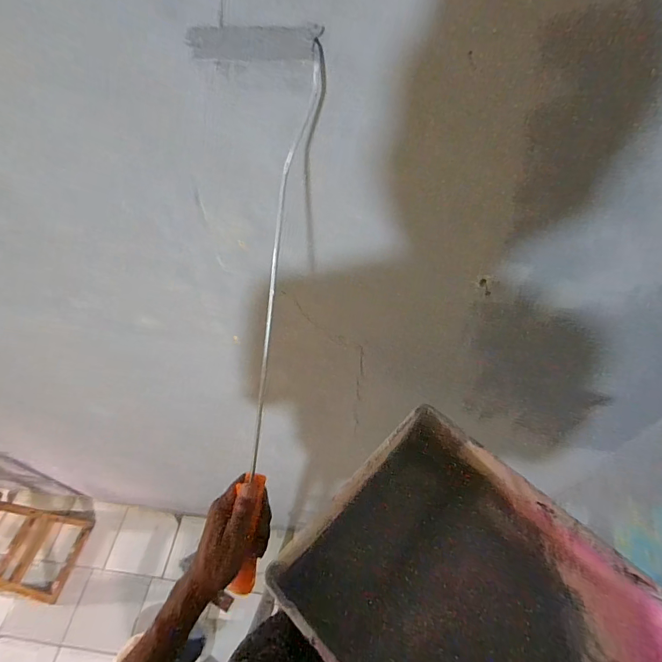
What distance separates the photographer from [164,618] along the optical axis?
0.378 metres

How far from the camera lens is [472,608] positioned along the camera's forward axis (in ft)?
1.406

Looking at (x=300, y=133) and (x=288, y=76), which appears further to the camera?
(x=300, y=133)

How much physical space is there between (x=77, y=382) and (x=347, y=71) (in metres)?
2.232

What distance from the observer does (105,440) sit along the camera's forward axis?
85.80 inches

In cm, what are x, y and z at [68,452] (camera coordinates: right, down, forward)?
(-141.7, 65.4, 212.4)

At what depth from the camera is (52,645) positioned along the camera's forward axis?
77.50 inches

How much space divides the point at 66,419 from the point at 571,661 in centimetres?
236.3

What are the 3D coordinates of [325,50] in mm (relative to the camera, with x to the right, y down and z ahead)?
(-5, -264, 370)

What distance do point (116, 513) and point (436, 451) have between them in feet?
7.762

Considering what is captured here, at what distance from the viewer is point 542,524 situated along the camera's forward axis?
1.508ft

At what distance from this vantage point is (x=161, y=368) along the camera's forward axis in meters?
2.216

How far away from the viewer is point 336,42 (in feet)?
1.204

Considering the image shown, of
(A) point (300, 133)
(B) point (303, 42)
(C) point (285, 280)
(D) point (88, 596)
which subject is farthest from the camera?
(D) point (88, 596)

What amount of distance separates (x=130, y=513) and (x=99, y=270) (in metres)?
1.380

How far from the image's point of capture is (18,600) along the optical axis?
1997mm

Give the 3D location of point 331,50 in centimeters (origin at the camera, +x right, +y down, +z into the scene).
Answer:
(0.0, -26.4, 37.1)

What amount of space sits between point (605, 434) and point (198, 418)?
1.983m

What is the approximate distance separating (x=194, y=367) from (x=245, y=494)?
1.972 meters

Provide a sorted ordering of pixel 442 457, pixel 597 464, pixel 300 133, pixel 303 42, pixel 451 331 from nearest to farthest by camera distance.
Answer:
pixel 303 42, pixel 300 133, pixel 442 457, pixel 451 331, pixel 597 464

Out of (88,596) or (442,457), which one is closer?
(442,457)

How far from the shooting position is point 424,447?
1.698 feet

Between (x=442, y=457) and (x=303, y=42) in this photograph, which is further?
(x=442, y=457)
